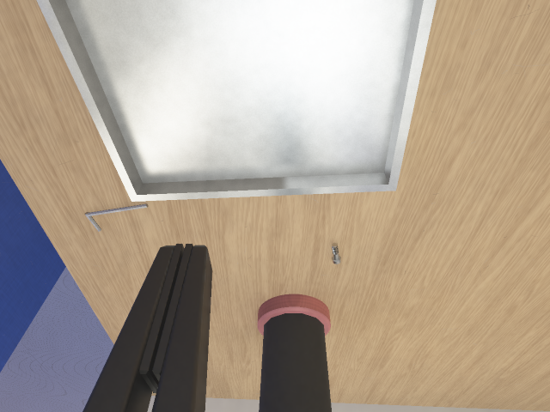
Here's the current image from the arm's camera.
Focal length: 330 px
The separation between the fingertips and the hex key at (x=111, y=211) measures 0.24 m.
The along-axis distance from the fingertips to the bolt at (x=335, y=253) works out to 0.15 m.
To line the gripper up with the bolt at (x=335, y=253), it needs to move 0.09 m right.
